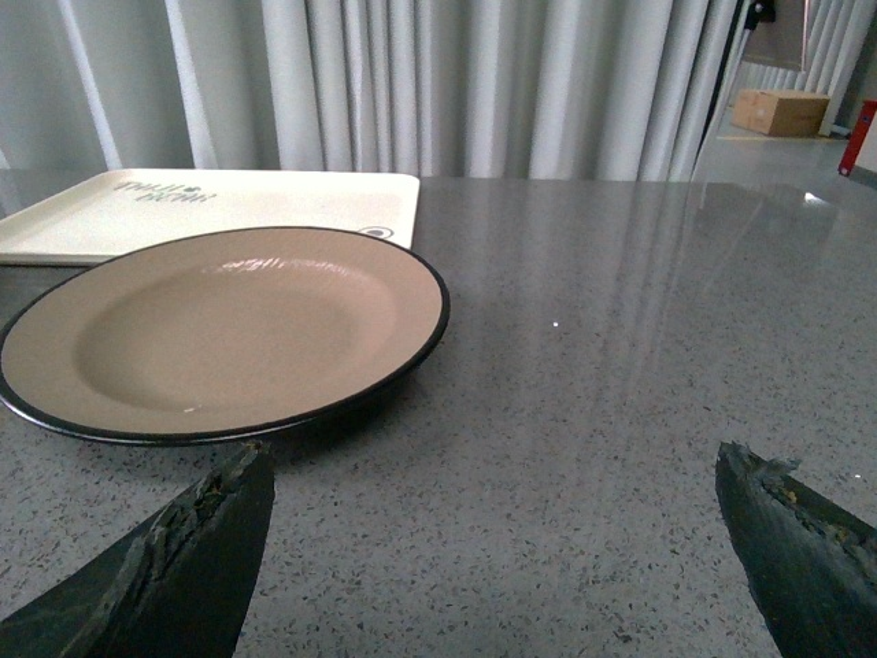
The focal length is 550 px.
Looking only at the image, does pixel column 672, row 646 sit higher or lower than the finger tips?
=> Pixel column 672, row 646 is lower in the image.
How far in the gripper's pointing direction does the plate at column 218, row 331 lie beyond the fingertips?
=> Looks like 21.1 centimetres.
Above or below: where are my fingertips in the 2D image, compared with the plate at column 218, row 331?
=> In the 2D image, the fingertips are below the plate at column 218, row 331.
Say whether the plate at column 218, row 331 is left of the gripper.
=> yep
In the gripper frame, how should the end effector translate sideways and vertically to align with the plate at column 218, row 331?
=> You'd move 14.2 centimetres left and 9.3 centimetres down.
